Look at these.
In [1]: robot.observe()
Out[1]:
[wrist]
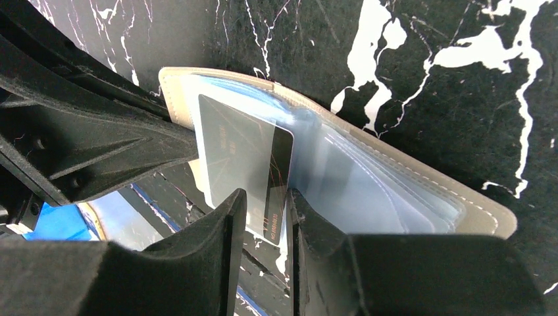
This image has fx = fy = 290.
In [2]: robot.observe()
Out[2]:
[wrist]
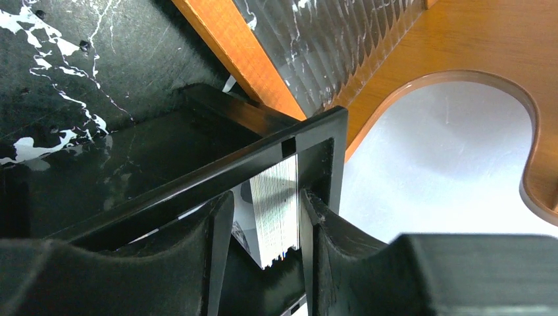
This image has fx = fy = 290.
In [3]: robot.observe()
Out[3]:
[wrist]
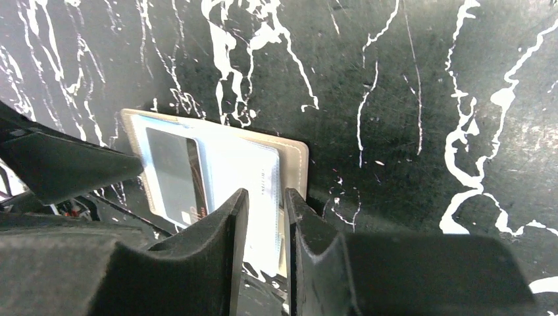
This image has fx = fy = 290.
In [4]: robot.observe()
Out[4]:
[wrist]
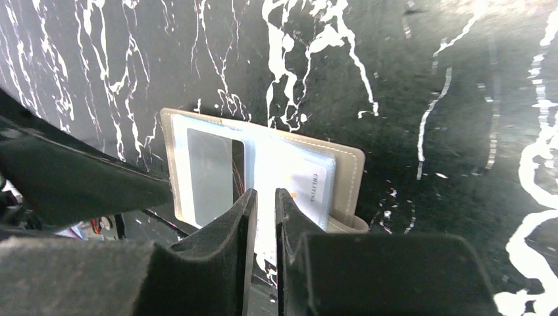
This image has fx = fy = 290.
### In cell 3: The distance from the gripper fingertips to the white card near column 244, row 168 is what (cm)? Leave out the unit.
4

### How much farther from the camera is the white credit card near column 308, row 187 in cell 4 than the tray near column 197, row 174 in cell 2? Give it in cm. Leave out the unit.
8

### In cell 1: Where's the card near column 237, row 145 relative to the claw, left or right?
left

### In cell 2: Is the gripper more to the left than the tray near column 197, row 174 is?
no

